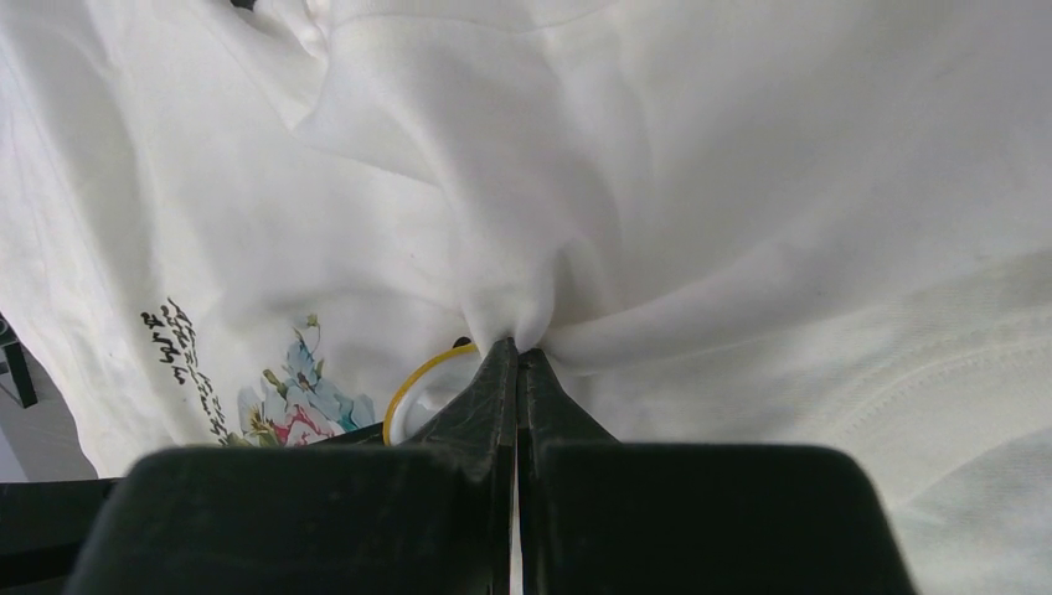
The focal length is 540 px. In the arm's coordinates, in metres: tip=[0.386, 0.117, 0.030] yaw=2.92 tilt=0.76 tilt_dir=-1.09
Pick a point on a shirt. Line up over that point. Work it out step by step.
Shirt: pixel (695, 185)
Where the gripper would land: (546, 340)
Offset right in the picture ≈ 0.040 m
Offset up in the picture ≈ 0.049 m
Picture right, in the arm's axes = (cos(yaw), sin(yaw)) = (cos(2.92), sin(2.92)) = (-0.976, 0.220)
Picture up, in the arm's axes = (-sin(yaw), cos(yaw)) = (-0.220, -0.976)
Move = offset right × picture right + offset up × picture up = 0.040 × (-0.976, 0.220) + 0.049 × (-0.220, -0.976) = (-0.050, -0.039) m
Target = tip + move = (0.386, 0.117) + (-0.050, -0.039) = (0.336, 0.078) m
Distance to move = √((-0.050)² + (-0.039)²) = 0.063 m
Lined up already (within 0.02 m)? 0.063 ≥ 0.02, so no
